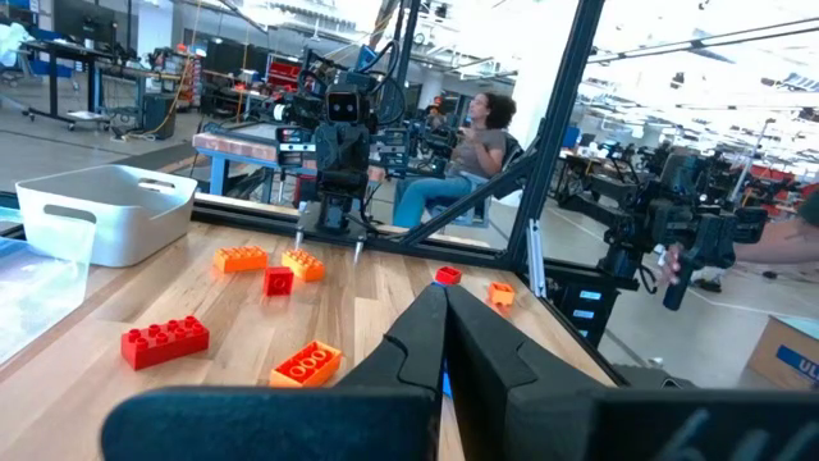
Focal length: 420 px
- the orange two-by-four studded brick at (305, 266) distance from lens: 590 mm
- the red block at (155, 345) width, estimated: 32 mm
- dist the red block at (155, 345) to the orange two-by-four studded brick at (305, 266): 246 mm
